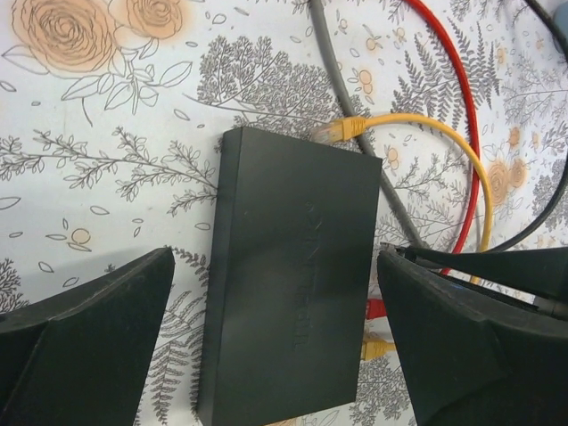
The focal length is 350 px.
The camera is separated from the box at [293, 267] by 19 cm.
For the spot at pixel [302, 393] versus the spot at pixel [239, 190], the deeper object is the spot at pixel [302, 393].
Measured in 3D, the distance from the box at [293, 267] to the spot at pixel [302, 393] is 8 cm.
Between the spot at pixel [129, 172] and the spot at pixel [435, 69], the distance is 25 cm.
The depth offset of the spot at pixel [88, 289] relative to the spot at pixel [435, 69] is -19 cm.
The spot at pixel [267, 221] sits 18 cm from the camera.
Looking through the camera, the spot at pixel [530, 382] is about 6 cm away.
